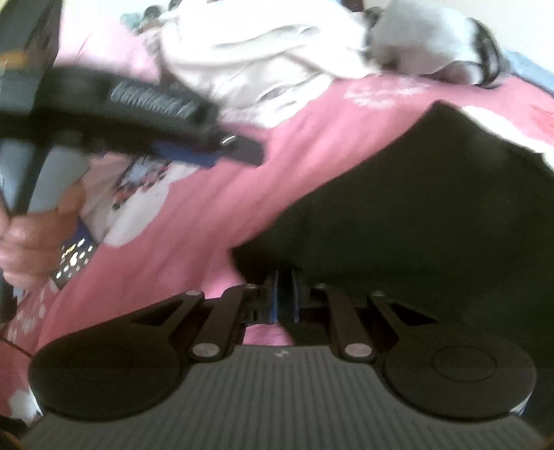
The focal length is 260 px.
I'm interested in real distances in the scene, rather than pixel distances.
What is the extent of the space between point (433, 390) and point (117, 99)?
6.18 inches

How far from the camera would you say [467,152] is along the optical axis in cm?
19.3

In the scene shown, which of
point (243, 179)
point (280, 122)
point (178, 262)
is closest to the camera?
point (178, 262)

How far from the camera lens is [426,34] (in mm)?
266

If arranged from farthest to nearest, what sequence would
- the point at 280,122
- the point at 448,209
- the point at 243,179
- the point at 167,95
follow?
the point at 280,122 > the point at 243,179 > the point at 448,209 > the point at 167,95

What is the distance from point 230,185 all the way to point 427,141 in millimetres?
200

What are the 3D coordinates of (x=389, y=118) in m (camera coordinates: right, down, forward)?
(0.127, -0.115, 0.271)

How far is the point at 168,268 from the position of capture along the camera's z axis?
20.1 cm

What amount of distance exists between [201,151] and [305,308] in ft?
0.364

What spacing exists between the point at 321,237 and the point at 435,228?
0.083m

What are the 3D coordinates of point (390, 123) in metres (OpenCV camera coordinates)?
(0.125, -0.107, 0.264)

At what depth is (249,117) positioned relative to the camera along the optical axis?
322 millimetres

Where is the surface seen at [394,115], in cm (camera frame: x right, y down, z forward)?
(13.8, -12.2, 27.4)

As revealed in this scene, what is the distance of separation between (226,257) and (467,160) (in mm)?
226

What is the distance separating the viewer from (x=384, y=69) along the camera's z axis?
1.275 feet

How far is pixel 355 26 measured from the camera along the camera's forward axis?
13.73 inches

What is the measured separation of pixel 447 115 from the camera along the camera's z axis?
229 millimetres

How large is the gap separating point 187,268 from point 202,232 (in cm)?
3.7

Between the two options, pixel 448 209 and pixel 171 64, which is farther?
pixel 171 64

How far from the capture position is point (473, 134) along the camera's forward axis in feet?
0.677

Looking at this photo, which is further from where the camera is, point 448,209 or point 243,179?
point 243,179

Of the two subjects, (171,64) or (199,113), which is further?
(171,64)

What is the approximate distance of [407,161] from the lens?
20.1 centimetres
